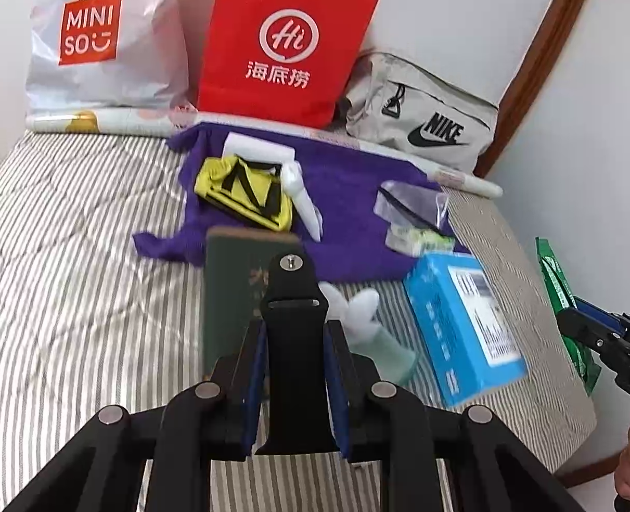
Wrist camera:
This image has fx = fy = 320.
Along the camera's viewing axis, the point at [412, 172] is 484mm out.
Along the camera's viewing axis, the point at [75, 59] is 256mm out.
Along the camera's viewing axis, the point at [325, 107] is 488mm out.
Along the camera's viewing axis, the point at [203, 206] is 282mm out.
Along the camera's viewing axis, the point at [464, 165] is 579mm out.
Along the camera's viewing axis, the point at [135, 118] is 342mm out.
